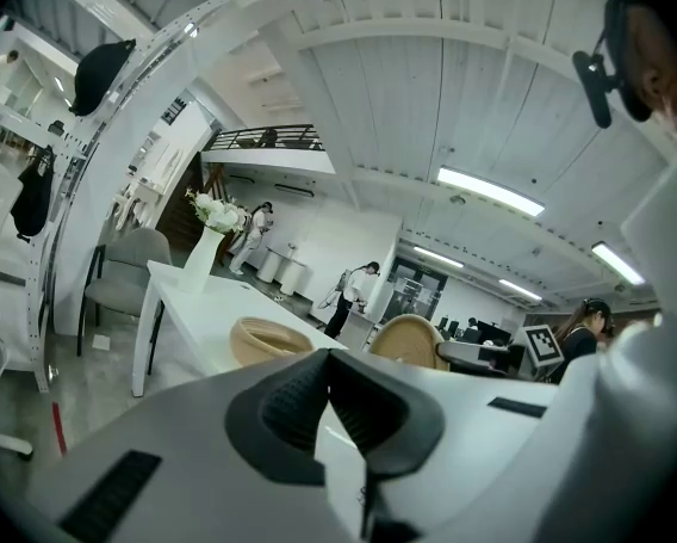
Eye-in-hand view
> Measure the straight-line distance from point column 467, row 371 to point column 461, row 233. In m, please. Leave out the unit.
3.91
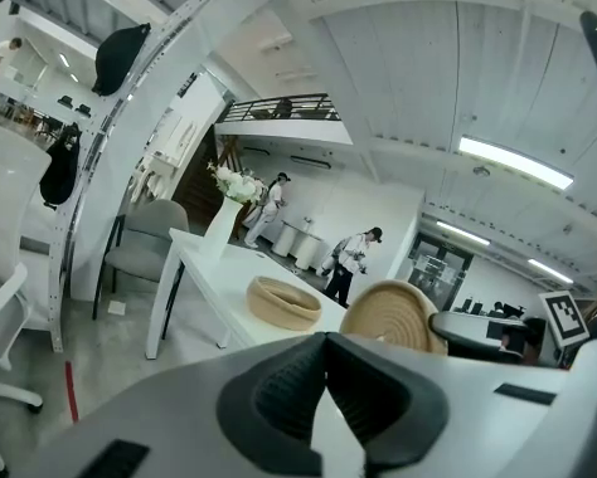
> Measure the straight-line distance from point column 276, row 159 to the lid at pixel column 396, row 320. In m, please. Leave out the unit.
5.72
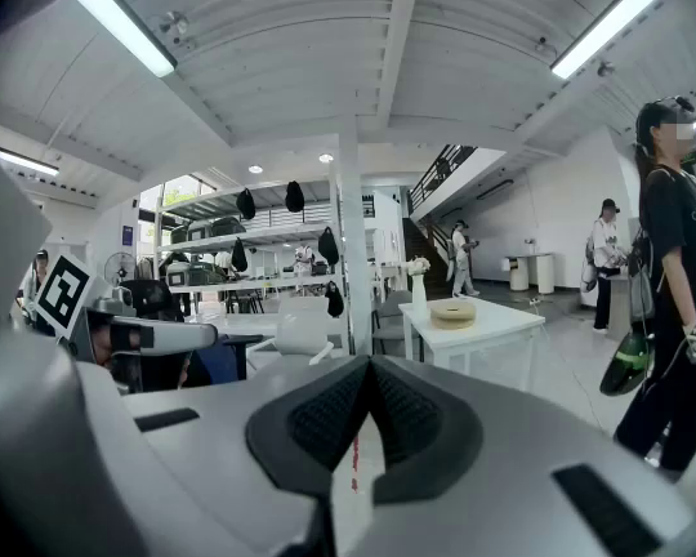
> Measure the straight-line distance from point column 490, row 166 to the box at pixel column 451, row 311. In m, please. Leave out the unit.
3.38
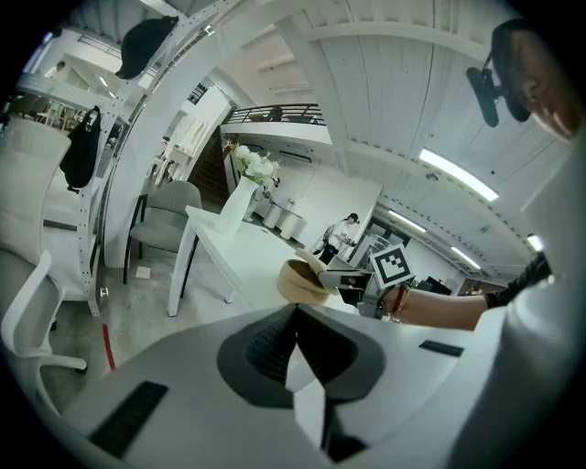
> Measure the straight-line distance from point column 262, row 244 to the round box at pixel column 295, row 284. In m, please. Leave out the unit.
0.39
